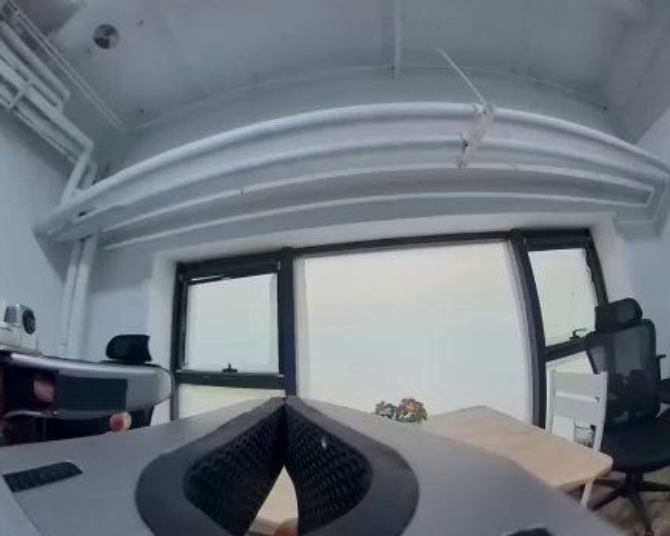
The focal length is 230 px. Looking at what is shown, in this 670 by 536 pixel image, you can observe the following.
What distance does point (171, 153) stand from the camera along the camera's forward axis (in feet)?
3.001

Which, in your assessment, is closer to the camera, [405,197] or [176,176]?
[176,176]

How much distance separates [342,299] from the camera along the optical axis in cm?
155.2

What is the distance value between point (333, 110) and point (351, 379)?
4.810ft

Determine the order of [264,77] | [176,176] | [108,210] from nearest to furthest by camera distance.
[176,176], [108,210], [264,77]

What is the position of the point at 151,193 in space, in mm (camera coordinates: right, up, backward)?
(-1066, 478, -1088)

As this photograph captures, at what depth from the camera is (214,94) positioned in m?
1.595

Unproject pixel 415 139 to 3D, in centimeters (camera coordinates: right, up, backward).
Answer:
(41.0, 62.8, -108.6)

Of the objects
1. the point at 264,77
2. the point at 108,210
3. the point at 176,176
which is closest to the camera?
the point at 176,176

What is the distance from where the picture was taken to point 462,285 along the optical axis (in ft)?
5.053

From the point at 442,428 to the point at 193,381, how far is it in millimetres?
1553

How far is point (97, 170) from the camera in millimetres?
1429

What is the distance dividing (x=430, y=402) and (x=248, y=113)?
2394mm

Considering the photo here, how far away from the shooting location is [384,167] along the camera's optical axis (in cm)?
120.4

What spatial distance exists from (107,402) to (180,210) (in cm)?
162.8

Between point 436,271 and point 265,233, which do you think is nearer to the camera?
point 265,233

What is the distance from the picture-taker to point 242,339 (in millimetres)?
1464

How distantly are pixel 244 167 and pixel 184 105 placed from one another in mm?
1381

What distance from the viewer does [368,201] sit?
1.391m

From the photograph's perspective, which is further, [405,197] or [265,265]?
[265,265]

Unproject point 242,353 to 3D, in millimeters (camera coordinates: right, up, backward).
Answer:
(-622, -592, -1439)

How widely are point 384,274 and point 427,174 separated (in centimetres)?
68.2

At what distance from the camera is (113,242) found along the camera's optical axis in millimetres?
1420
